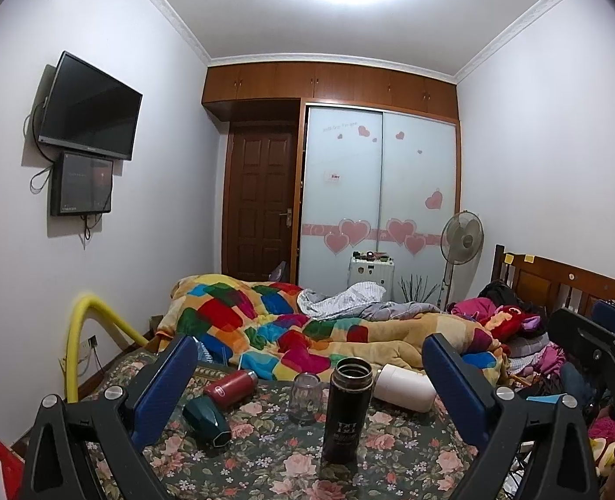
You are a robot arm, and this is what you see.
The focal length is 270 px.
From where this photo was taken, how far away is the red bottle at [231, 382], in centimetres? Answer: 49.9
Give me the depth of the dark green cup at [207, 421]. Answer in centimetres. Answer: 37.2
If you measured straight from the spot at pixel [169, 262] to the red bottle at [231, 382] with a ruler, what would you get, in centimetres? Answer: 185.3
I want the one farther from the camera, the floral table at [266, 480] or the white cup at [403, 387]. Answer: white cup
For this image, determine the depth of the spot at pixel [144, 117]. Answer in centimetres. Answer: 143.1
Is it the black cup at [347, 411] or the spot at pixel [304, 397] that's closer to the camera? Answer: black cup at [347, 411]
